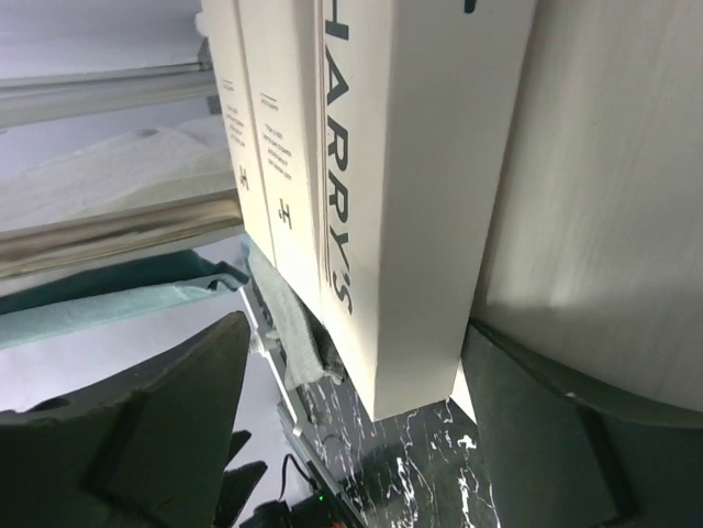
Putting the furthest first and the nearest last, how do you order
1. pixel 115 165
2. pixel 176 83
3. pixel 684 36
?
pixel 115 165 > pixel 176 83 > pixel 684 36

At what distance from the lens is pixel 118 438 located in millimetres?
68

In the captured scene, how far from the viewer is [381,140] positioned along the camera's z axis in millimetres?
92

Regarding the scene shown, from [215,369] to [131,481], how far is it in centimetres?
4.3

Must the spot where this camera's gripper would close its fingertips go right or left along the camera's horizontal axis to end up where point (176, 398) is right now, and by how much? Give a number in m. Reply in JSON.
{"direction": "left", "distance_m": 0.036}

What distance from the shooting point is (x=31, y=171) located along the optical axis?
1.760 ft

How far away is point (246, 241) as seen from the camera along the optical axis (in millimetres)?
683

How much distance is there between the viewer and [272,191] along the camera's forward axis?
0.650 ft

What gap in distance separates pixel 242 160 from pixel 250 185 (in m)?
0.014

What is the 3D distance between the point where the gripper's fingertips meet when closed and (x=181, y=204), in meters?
0.172

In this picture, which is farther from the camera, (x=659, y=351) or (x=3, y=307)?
(x=3, y=307)

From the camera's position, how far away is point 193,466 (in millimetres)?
99

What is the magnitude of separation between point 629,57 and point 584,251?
42 millimetres

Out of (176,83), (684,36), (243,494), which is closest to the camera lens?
(684,36)

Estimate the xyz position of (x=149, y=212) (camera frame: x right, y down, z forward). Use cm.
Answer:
(-12.6, -3.4, 26.1)

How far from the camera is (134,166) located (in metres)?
0.517

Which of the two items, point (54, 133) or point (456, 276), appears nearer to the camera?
point (456, 276)

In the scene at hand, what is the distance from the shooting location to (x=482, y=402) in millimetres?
119

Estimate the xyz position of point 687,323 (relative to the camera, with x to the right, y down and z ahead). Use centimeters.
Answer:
(6.8, 1.1, 8.7)

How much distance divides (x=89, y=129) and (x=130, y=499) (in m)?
0.818

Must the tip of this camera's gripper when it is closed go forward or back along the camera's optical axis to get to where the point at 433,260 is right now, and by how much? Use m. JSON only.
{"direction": "back", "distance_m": 0.035}

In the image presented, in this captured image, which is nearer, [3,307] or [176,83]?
[3,307]

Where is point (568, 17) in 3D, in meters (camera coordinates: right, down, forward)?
(0.045, -0.054, 0.091)

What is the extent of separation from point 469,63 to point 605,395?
0.231 feet

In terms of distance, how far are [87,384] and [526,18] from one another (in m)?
0.953

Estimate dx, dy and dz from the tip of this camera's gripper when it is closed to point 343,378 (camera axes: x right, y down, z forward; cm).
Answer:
(-1.3, 10.8, 34.9)

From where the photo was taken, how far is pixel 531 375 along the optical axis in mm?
90
